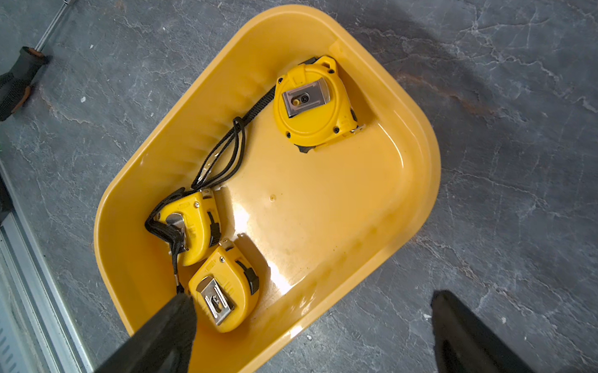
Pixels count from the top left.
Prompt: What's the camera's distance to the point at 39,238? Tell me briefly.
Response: Approximately 35.5 centimeters.

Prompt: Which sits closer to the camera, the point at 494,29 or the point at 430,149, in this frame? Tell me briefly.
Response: The point at 430,149, by the look of it.

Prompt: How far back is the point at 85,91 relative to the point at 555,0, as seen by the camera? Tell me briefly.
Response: About 15.5 centimeters further away.

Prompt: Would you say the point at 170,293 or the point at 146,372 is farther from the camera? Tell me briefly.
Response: The more distant is the point at 170,293.

